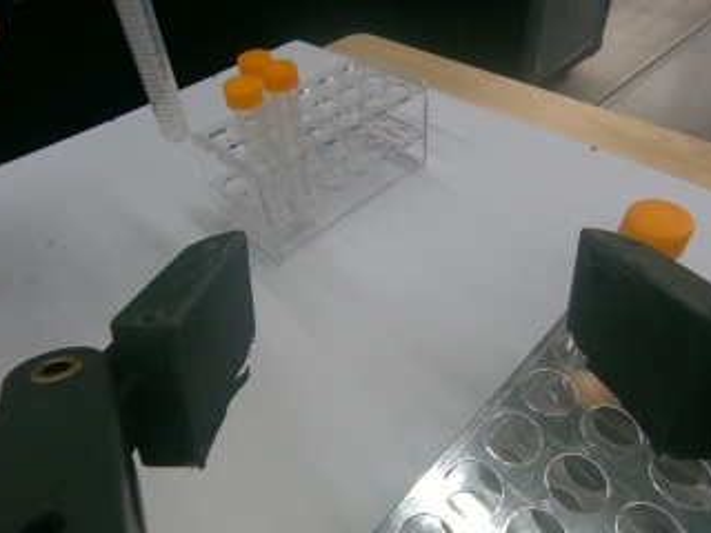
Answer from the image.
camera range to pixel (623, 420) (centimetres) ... 16.2
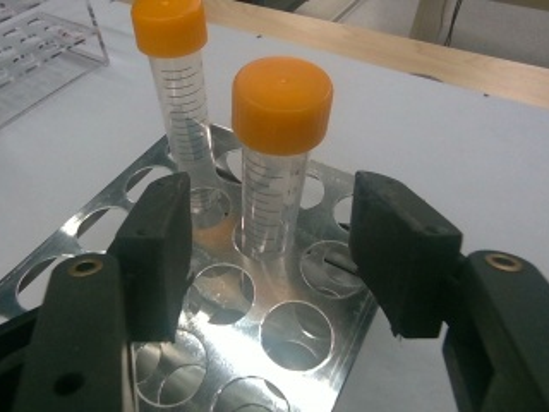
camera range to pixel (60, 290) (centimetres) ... 6.2
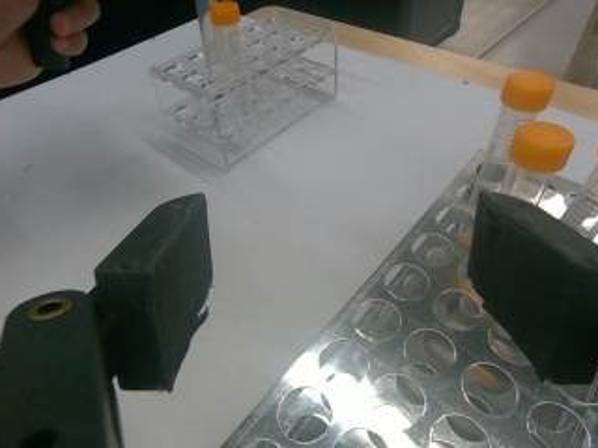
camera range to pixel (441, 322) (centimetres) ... 16.0
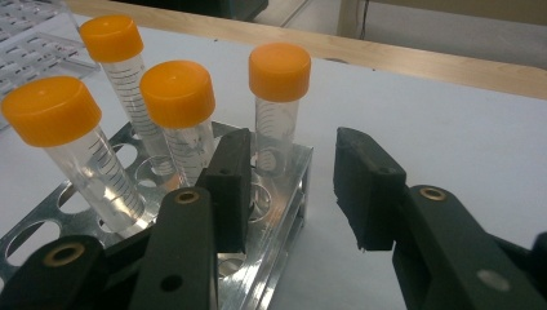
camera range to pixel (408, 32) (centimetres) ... 177.3
